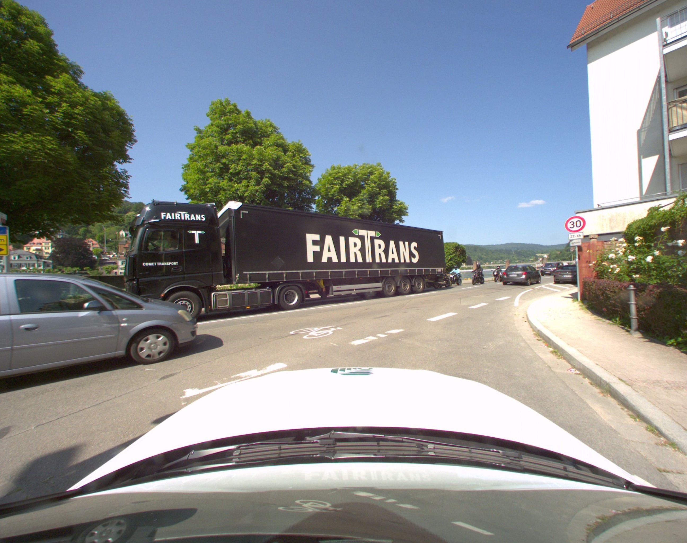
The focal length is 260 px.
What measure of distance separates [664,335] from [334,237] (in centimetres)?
983

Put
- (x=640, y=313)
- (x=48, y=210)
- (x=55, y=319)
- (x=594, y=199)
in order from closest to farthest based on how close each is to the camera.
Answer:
1. (x=55, y=319)
2. (x=640, y=313)
3. (x=594, y=199)
4. (x=48, y=210)

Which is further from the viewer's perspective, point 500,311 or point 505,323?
point 500,311

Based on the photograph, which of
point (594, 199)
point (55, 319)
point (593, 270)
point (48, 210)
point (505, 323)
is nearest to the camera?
point (55, 319)

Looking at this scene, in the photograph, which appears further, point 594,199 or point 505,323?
point 594,199

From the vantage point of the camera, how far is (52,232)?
51.8 feet

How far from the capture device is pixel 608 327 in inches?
205

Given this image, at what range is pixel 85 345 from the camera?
408 cm

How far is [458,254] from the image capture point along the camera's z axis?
96.5 feet

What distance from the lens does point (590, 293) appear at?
23.0ft

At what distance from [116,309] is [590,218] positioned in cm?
1349

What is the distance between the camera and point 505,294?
1329 centimetres

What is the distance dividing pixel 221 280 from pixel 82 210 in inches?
564

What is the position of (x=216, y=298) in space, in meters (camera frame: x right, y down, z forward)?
(-4.44, 0.95, 8.66)

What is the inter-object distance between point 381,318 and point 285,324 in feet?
9.21

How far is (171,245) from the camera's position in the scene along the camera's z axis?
8269mm

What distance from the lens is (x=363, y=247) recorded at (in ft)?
42.6

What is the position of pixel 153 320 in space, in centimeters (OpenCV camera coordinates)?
(-351, 89, 462)

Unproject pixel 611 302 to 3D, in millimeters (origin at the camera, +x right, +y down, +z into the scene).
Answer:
(5837, 702, 5691)

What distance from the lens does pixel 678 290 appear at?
385cm

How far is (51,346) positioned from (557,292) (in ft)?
58.8

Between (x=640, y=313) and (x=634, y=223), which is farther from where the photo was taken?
(x=634, y=223)

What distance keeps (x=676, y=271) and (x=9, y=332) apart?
10358 mm
